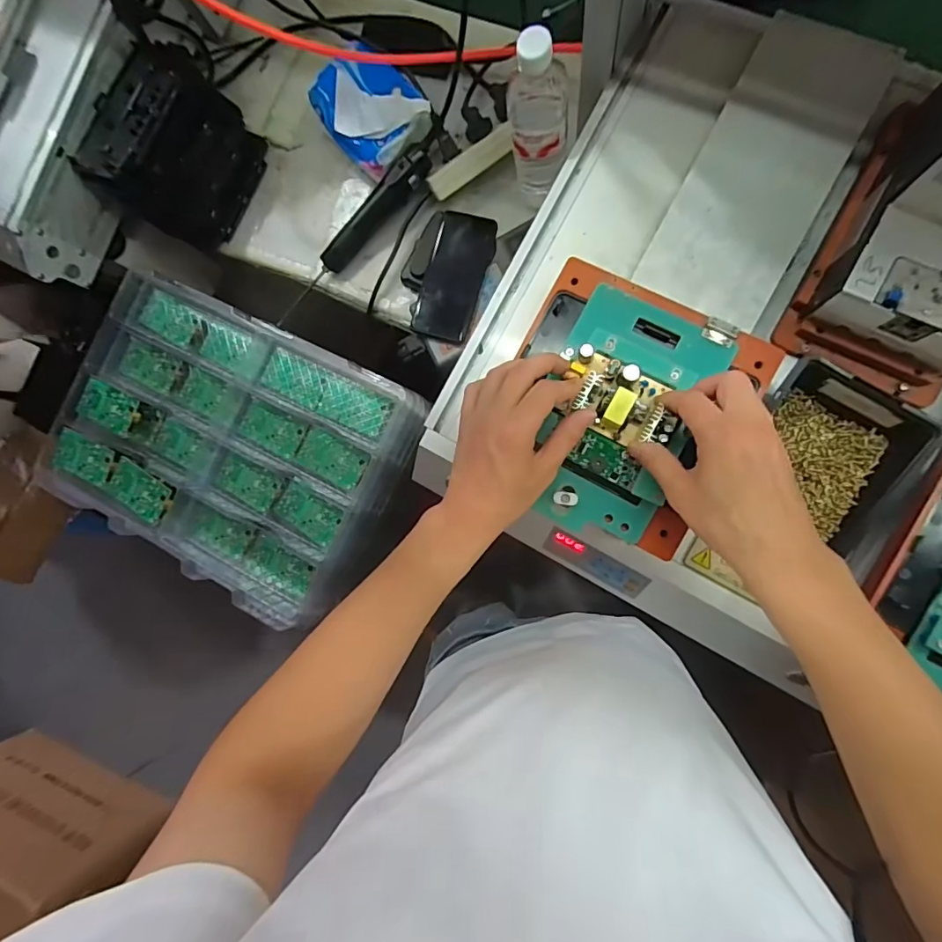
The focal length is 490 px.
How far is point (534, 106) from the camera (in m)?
0.511
